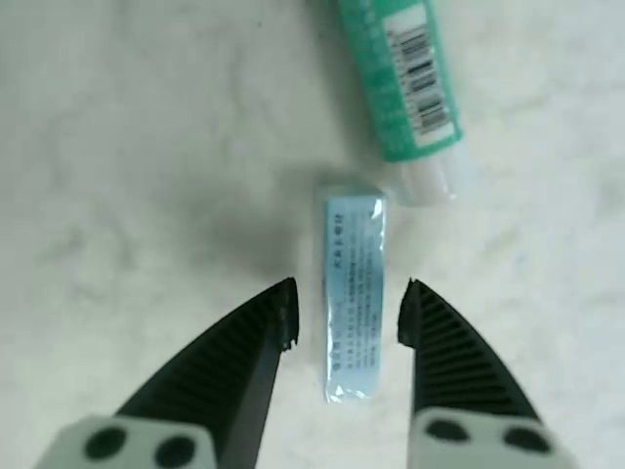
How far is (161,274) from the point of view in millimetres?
124

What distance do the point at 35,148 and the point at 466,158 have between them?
0.374ft

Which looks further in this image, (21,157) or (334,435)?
(334,435)

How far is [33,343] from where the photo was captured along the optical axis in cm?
12.5

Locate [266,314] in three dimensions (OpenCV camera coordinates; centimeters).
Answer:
(-1.4, 2.0, 11.1)

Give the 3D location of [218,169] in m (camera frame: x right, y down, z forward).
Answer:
(-0.028, -0.018, 0.119)

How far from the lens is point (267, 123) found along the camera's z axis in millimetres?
118

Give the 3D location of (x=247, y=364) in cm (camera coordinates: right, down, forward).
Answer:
(-1.6, 2.8, 9.6)

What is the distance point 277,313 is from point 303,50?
0.225ft

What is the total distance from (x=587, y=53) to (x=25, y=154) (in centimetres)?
15.3

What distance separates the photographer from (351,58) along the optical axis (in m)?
0.118

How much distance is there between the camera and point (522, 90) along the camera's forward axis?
12.5 cm

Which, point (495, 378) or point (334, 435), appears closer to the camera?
point (495, 378)

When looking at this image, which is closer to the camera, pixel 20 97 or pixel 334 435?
pixel 20 97

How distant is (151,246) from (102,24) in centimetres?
5.7

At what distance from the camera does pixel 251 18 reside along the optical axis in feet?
0.366

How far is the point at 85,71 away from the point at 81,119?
0.012 metres

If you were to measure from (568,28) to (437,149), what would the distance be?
51 millimetres

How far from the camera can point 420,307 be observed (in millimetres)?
116

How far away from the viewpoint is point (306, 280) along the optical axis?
13.3cm

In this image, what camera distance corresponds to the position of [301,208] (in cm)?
12.5
